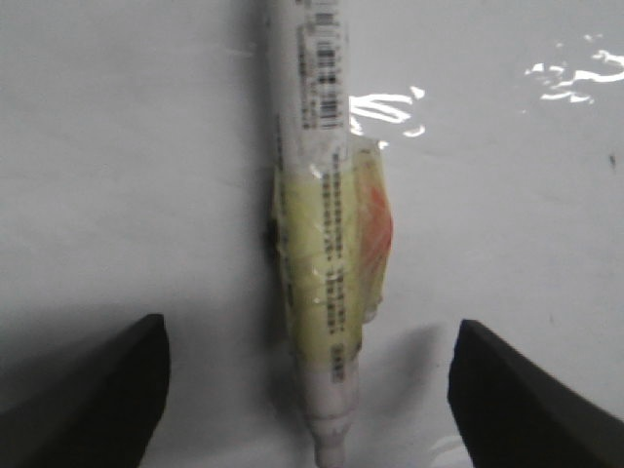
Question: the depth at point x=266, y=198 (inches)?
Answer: Approximately 4.7 inches

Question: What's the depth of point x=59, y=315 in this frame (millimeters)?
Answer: Approximately 120 millimeters

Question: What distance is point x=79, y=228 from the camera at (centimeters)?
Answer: Approximately 11.5 centimeters

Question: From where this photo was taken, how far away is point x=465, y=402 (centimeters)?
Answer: Approximately 10.6 centimeters

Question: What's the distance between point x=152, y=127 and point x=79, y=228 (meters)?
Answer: Approximately 0.030 meters

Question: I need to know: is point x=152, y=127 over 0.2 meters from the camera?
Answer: No

